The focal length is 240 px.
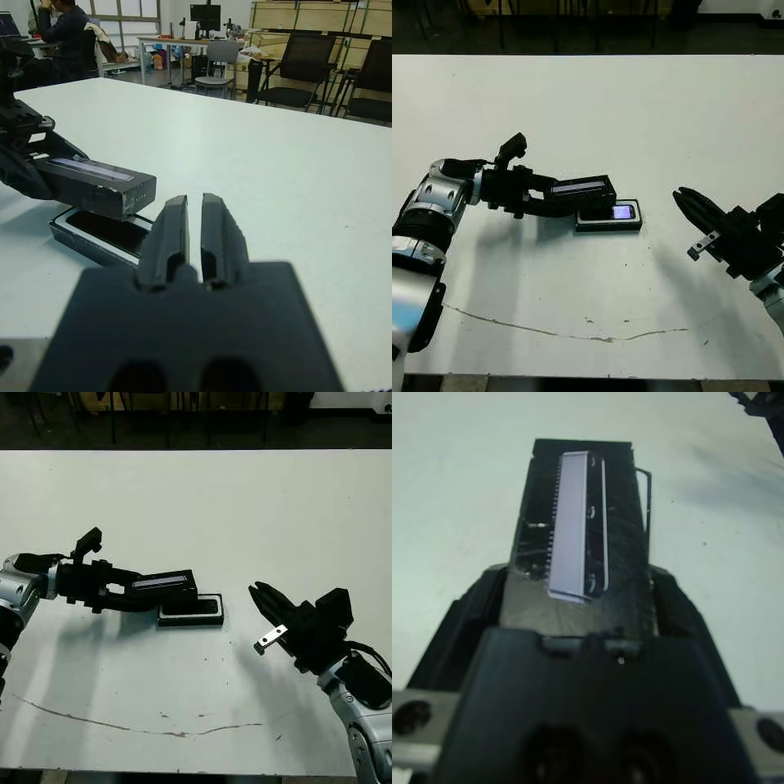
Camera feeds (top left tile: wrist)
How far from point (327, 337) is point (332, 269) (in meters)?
0.063

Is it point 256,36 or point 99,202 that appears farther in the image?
point 256,36

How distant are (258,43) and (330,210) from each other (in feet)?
10.829

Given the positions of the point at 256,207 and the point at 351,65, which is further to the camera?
the point at 351,65

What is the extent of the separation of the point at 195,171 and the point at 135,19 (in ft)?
18.176

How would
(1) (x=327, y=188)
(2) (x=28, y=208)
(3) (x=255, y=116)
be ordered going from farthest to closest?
(3) (x=255, y=116) > (1) (x=327, y=188) > (2) (x=28, y=208)

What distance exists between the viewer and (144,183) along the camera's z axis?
21.1cm

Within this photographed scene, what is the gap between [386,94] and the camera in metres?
2.138

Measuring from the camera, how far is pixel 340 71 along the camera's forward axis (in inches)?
91.20

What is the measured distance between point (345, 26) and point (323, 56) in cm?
37.5

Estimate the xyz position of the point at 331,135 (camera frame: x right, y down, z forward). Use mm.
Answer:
(258, -116, 471)

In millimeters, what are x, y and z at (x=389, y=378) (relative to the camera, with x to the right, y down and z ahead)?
(115, 108, 134)

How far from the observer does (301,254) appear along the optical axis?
215mm

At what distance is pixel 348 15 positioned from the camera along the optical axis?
2306 mm

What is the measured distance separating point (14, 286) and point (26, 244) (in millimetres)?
46

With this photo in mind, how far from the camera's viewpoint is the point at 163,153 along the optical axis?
38.6cm

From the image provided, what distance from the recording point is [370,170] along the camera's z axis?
0.355 m

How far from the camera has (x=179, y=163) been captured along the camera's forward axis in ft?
1.167

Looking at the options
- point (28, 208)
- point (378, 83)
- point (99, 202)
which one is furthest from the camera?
point (378, 83)

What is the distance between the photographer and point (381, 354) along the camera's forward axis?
146 millimetres

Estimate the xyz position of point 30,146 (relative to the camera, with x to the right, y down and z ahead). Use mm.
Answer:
(-169, -50, 248)

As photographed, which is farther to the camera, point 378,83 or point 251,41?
point 251,41
